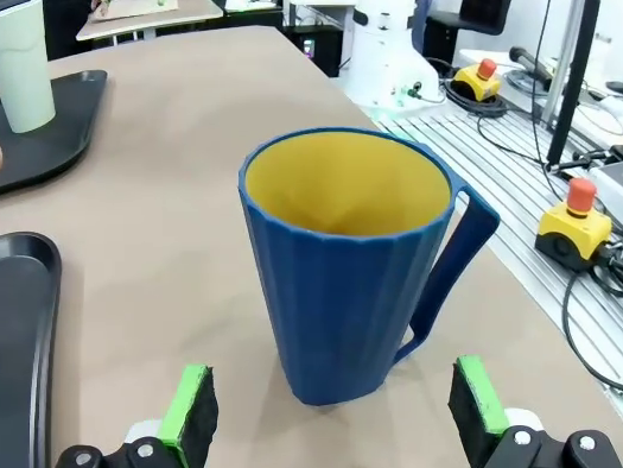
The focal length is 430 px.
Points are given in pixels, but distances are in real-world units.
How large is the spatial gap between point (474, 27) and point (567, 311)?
2471 mm

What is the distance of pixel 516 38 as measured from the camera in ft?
7.843

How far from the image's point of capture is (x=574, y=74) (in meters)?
0.502

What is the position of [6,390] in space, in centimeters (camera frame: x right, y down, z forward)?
(-17.6, 8.6, 19.1)

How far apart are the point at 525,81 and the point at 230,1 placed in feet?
4.246

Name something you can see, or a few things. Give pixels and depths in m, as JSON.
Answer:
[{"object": "mug", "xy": [351, 269], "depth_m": 0.134}]

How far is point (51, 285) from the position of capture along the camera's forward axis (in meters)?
0.244

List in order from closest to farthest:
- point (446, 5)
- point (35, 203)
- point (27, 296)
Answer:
1. point (27, 296)
2. point (35, 203)
3. point (446, 5)

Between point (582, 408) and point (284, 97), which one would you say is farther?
point (284, 97)

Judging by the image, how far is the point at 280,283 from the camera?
150 mm

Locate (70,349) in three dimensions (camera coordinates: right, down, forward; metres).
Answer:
(-0.143, 0.066, 0.220)

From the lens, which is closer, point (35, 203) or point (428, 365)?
point (428, 365)

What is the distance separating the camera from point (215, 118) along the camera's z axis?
18.22 inches

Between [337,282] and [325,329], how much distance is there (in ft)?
0.090

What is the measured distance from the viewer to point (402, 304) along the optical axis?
156 millimetres

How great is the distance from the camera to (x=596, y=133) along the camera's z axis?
0.730 m

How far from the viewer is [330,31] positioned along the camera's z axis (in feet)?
8.017

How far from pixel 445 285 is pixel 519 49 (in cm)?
99.5
